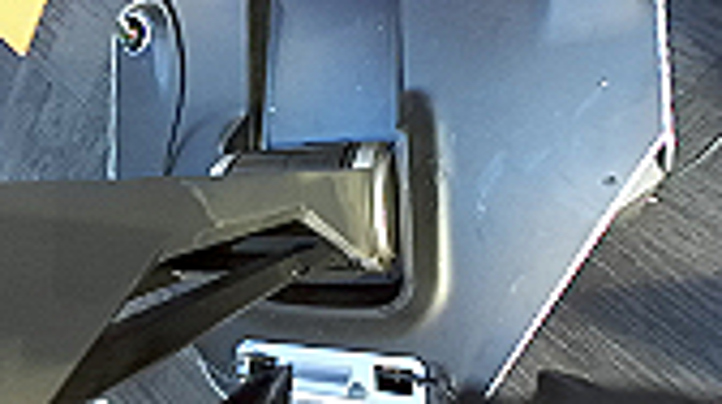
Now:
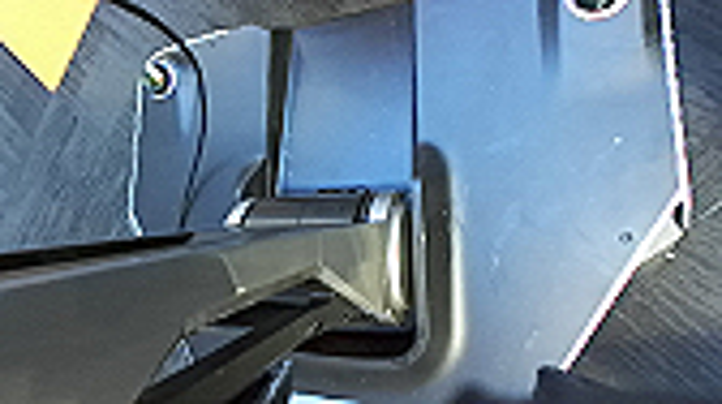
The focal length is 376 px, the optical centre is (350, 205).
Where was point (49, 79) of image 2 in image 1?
[19, 44]
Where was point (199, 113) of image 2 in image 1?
[178, 69]
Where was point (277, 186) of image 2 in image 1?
[260, 143]
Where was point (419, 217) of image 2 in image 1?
[406, 165]
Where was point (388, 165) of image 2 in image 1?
[374, 118]
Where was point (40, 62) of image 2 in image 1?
[9, 27]
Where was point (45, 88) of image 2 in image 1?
[15, 53]
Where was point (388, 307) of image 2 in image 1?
[375, 255]
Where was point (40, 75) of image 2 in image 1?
[10, 40]
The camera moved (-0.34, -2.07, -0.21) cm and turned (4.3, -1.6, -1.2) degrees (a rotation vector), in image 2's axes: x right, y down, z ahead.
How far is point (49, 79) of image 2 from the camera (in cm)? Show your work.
In image 1: (19, 44)
Lens distortion: small
Corrected for the turn = (19, 44) rotated by (-4.3, 1.6, 1.2) degrees = (49, 73)
Shift in y = 73 - 79 = -6 px, too small to triangulate
Depth by eye: about 99.6 cm
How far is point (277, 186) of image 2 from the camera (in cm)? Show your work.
In image 1: (260, 143)
Lens distortion: small
Corrected for the turn = (260, 143) rotated by (-4.3, 1.6, 1.2) degrees = (273, 170)
Shift in y = 170 - 186 = -16 px
Pixels from centre = 170 - 205 = -35 px
Depth = (focal length * move down - pixels from centre * move ahead) / shift = (376 * (-2.07) - (-35) * (-0.21)) / (-16) = (-778.32 - 7.35) / (-16) = -785.67 / (-16) = 49.1 cm
